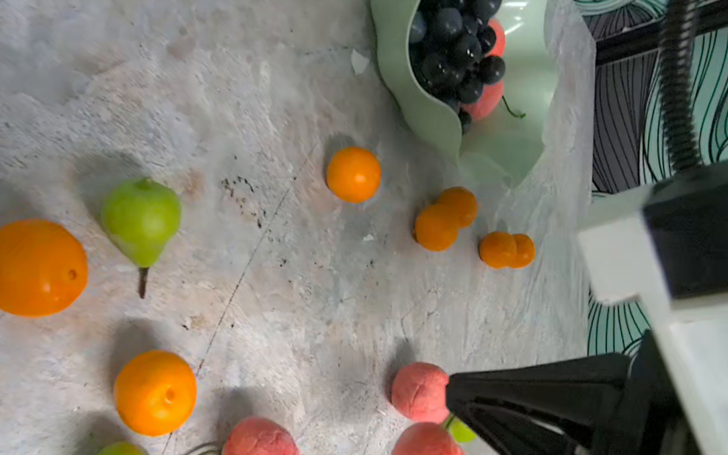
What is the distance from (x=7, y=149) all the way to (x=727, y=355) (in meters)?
0.256

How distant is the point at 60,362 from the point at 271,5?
0.207 m

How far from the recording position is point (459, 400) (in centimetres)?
22.4

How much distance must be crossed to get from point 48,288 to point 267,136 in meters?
0.143

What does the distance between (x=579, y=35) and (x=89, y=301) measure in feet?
2.509

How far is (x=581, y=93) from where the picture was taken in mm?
735

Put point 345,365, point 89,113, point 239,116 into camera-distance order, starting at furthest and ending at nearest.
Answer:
point 345,365 → point 239,116 → point 89,113

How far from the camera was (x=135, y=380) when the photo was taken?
164 millimetres

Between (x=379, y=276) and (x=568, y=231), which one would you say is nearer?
(x=379, y=276)

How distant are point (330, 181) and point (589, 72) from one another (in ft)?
2.104

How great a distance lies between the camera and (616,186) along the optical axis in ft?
2.657

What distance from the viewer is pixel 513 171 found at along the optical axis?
0.381m

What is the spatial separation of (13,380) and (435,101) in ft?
0.811

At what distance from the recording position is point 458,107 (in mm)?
342

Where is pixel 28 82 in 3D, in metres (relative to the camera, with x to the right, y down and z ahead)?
(-0.128, -0.051, 0.168)

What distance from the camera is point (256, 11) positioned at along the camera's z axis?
259mm

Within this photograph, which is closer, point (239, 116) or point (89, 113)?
point (89, 113)

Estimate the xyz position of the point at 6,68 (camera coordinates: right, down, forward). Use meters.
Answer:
(-0.132, -0.054, 0.163)

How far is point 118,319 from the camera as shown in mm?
182

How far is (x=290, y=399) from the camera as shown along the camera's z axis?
0.250 metres

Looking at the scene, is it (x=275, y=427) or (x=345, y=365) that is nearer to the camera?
(x=275, y=427)

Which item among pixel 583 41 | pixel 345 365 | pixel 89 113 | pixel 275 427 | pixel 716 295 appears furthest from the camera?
pixel 583 41

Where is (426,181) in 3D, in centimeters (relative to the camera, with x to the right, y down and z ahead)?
(4.9, -3.3, 38.6)
